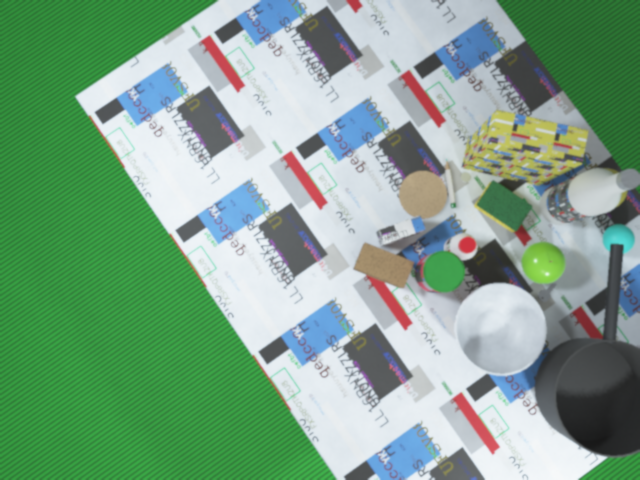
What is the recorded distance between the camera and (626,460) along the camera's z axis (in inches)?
73.91

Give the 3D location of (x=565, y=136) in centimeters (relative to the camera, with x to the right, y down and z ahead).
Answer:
(39.8, -16.8, 110.1)

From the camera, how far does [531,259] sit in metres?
1.243

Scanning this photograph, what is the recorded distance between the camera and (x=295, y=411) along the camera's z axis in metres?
1.278

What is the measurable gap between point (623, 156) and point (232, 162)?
1.221m

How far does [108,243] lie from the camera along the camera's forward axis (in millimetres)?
1921

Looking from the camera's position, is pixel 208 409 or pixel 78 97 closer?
pixel 78 97

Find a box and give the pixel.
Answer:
[400, 230]

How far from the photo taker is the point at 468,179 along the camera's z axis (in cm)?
131.5

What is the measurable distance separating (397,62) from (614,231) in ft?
1.712

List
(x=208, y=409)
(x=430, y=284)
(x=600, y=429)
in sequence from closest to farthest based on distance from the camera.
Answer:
(x=430, y=284) → (x=600, y=429) → (x=208, y=409)

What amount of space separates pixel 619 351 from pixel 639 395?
88 mm

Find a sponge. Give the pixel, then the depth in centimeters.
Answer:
(503,206), 128.5 centimeters

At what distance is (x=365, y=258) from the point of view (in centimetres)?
124.4

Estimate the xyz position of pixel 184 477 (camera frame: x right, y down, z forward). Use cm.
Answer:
(-37.3, 65.3, 186.8)

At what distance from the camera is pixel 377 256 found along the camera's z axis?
1244mm

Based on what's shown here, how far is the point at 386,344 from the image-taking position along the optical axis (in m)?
1.289

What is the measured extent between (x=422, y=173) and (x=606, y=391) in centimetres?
53.8

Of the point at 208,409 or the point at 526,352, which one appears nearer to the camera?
the point at 526,352
